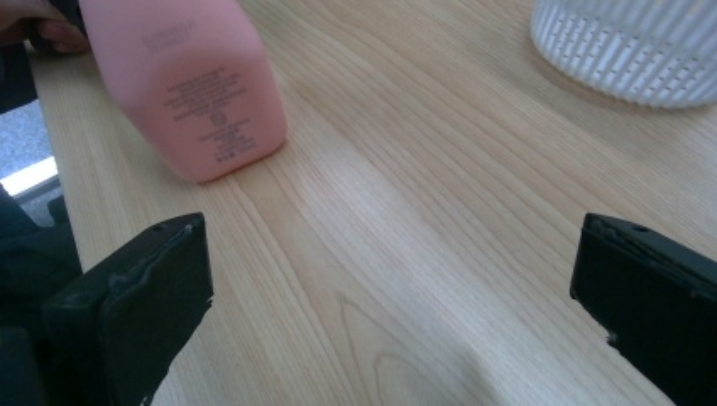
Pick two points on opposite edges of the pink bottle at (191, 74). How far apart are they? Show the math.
Actual span ≈ 6.7 cm
Endpoints: (114, 101), (265, 50)
Span in the image = √((265 - 114)² + (101 - 50)²) = 159 px
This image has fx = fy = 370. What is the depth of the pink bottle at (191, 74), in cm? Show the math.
Distance from the camera = focal length · actual span / span in the image = 370 · 6.7 / 159 = 15.6 cm
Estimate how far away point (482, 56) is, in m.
0.25
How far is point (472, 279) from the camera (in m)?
0.17
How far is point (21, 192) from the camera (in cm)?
110.0
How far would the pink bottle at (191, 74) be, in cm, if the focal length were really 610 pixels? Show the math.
Distance from the camera = focal length · actual span / span in the image = 610 · 6.7 / 159 = 25.7 cm
